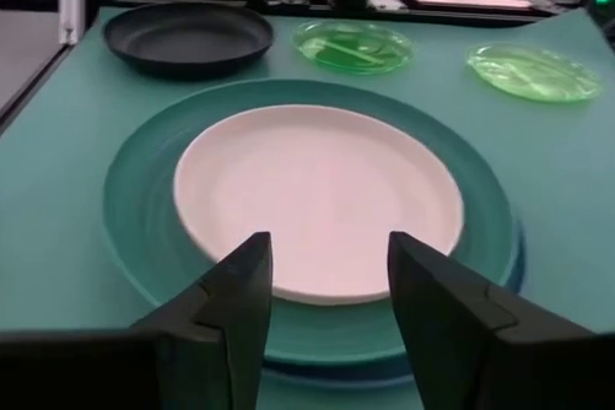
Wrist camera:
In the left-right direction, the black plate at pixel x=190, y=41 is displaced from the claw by 14 centimeters left.
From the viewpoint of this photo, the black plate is 49 centimeters away.
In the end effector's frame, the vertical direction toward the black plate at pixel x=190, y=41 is up.
